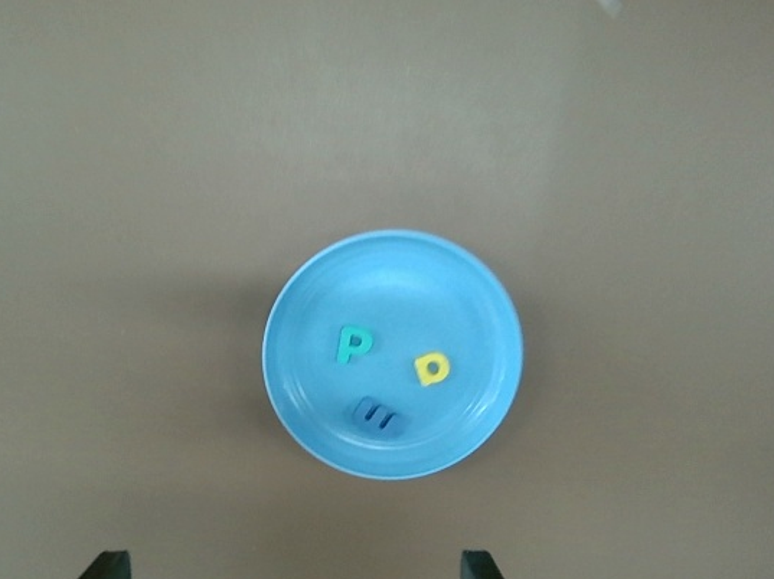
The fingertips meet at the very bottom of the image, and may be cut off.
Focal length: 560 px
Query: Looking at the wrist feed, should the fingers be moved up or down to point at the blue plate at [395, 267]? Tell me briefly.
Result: In the picture, up.
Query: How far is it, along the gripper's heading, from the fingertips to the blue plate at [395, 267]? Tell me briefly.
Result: 0.271 m along the approach axis.
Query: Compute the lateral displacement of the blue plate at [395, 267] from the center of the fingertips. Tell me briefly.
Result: About 0.057 m to the right, I think.
